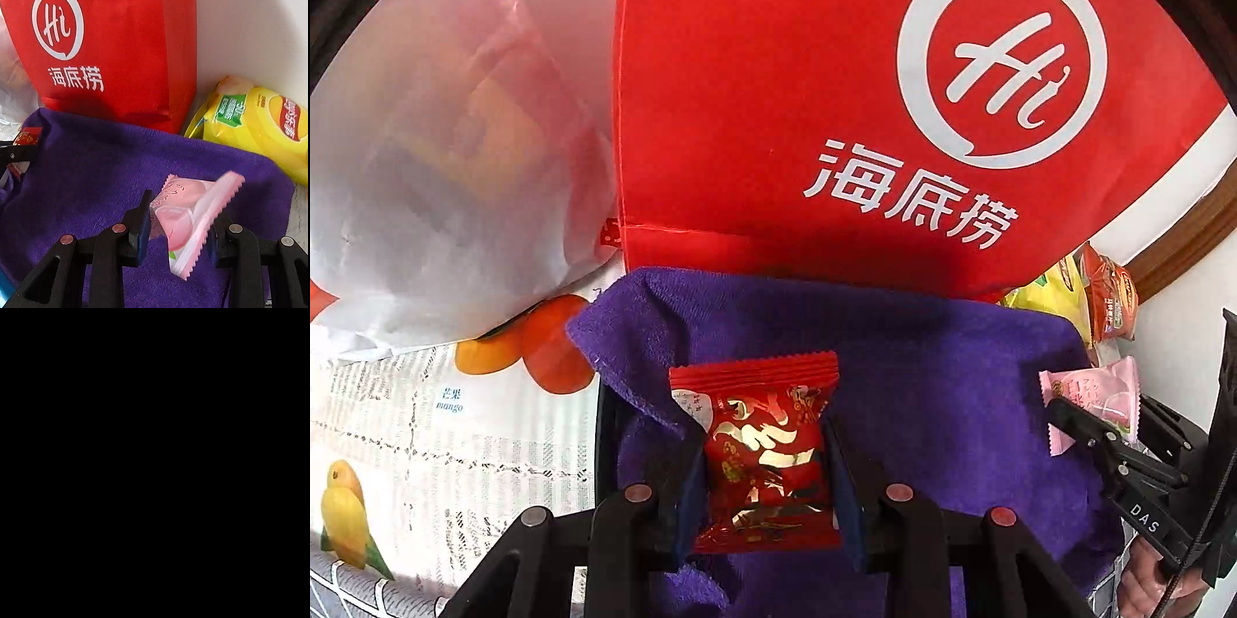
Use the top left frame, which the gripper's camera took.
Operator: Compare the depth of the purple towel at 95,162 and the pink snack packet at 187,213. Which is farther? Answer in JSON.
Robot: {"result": "purple towel"}
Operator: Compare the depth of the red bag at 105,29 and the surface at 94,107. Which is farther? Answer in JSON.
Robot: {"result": "surface at 94,107"}
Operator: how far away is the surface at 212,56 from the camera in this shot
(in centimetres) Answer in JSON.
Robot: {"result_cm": 18.8}
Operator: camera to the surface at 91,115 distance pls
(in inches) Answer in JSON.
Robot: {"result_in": 7.9}
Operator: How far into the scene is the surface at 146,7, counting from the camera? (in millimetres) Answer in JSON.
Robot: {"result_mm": 77}
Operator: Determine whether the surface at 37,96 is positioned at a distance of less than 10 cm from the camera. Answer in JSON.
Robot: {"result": false}
